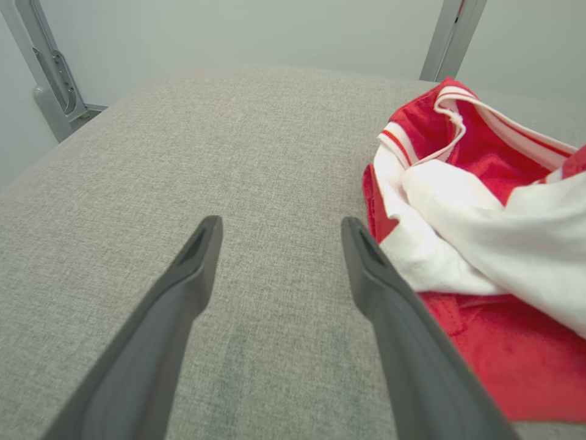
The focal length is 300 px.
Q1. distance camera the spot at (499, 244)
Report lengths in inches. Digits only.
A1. 5.3

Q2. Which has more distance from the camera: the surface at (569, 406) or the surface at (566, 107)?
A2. surface at (566, 107)

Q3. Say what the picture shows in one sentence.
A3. Two dark gripper fingers extend over a grey textured surface beside a crumpled red and white cloth.

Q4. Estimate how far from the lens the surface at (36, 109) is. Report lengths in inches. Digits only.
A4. 23.2

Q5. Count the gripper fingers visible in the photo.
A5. Two

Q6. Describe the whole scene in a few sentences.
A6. A wide grey, fabric-like surface fills most of the view, with a crumpled pile of red and white cloth on its right side. Two dark gripper fingers reach in from the bottom edge. Behind the surface are pale walls or panels with metal-looking strips or fittings at the upper left and upper right.

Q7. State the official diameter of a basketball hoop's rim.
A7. 18 inches (about 46 cm)

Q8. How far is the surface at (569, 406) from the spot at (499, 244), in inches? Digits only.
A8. 3.0

